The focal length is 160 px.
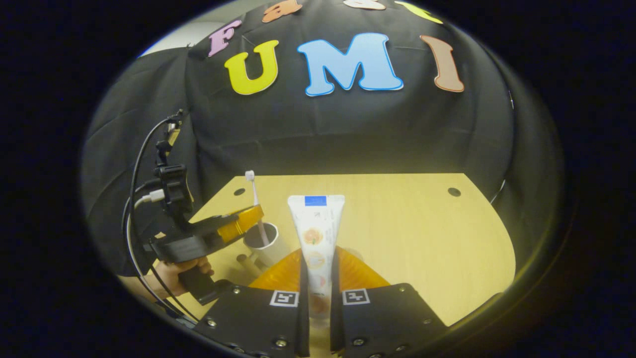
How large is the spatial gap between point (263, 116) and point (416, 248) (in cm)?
67.7

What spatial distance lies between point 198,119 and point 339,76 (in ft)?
2.42

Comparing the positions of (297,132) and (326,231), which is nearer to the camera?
(326,231)

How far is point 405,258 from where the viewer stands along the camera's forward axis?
27.1 cm

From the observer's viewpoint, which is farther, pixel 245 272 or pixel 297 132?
pixel 297 132

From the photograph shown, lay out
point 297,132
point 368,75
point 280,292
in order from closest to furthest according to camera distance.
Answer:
point 280,292 → point 368,75 → point 297,132

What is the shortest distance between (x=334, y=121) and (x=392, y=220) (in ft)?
1.26

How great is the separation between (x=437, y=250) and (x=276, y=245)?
0.36 meters

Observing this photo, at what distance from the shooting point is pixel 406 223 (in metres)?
0.36

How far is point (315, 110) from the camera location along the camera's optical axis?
0.48m

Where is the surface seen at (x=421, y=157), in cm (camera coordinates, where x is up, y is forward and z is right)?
(10.0, 46.1, 35.2)

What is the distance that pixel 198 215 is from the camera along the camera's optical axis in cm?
51.3

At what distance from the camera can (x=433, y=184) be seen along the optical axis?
19.12 inches

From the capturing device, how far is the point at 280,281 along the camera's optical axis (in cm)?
8.3

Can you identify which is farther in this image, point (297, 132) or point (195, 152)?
point (195, 152)

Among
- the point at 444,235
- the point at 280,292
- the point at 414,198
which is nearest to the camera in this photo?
the point at 280,292

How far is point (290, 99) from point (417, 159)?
49.7cm

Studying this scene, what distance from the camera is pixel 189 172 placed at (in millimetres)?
657

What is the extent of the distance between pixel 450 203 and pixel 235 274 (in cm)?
65.6

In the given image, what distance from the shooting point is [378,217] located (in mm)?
405

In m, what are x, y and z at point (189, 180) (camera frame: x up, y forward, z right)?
(0.014, 0.657, -0.708)

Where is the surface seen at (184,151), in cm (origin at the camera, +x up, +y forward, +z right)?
(19.4, 61.8, -72.7)

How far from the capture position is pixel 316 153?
0.56m
